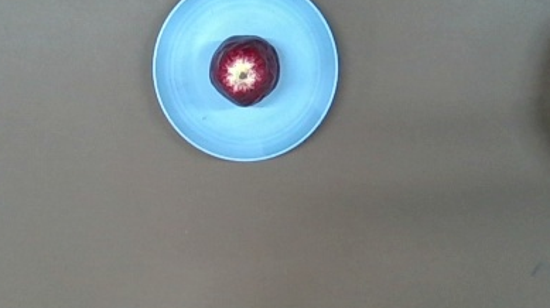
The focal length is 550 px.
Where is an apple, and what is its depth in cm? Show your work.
Position in the image: (245, 71)
Opposite edges: (220, 93), (269, 44)
Span in pixels = sqrt((269 - 220)**2 + (93 - 44)**2) = 69 px
Real span ~ 6.9 cm
Depth = focal length * real span / span in pixels = 550 * 6.9 / 69 = 55.0 cm
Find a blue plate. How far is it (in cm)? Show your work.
Position in the image: (241, 3)
Opposite edges: (153, 67), (337, 67)
Span in pixels = 337 - 153 = 184 px
Real span ~ 19.9 cm
Depth = focal length * real span / span in pixels = 550 * 19.9 / 184 = 59.5 cm
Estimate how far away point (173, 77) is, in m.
0.609
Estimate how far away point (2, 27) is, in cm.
61.9
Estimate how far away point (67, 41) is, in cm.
61.9
